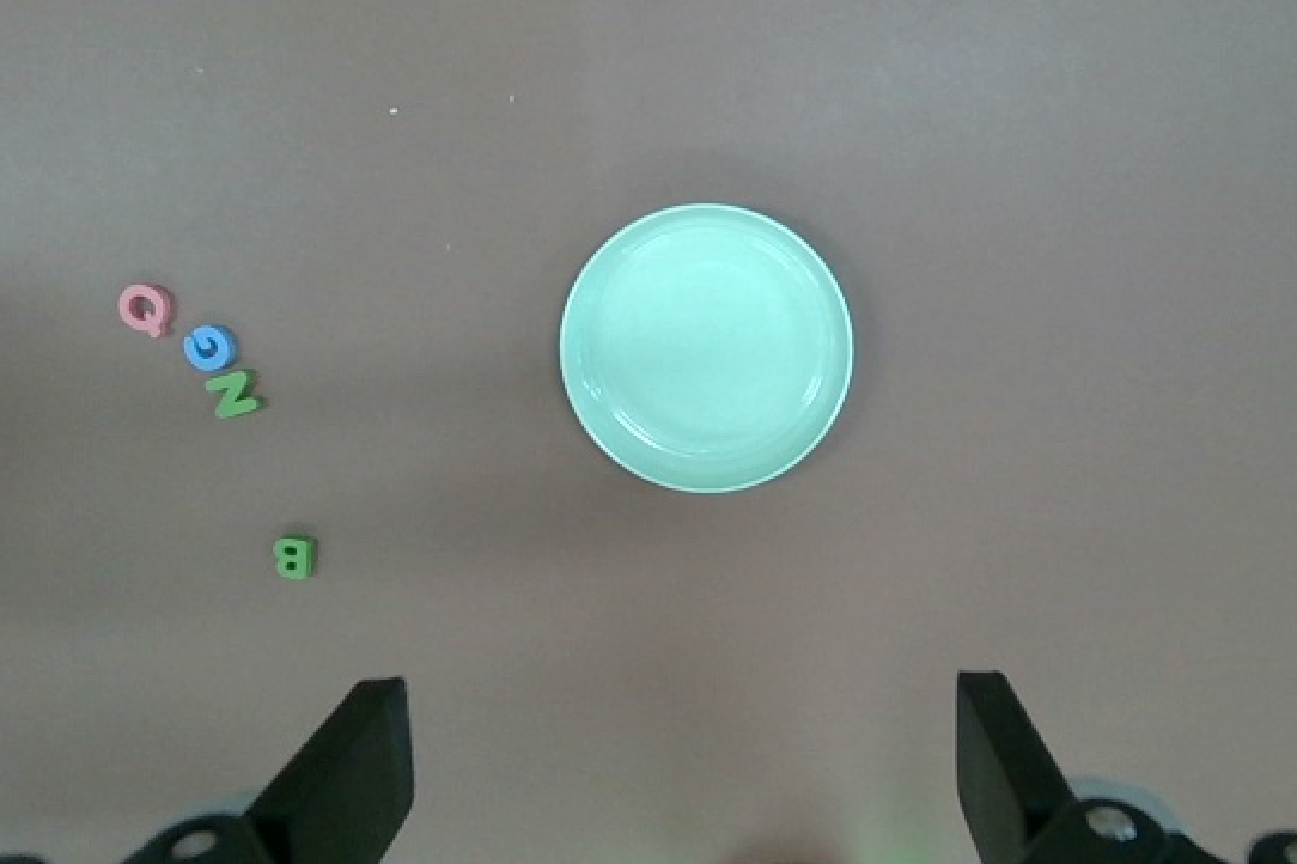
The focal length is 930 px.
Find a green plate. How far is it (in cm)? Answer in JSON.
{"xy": [704, 336], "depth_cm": 64.7}
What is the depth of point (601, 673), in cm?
69.5
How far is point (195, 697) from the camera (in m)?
0.706
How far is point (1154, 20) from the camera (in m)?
0.609
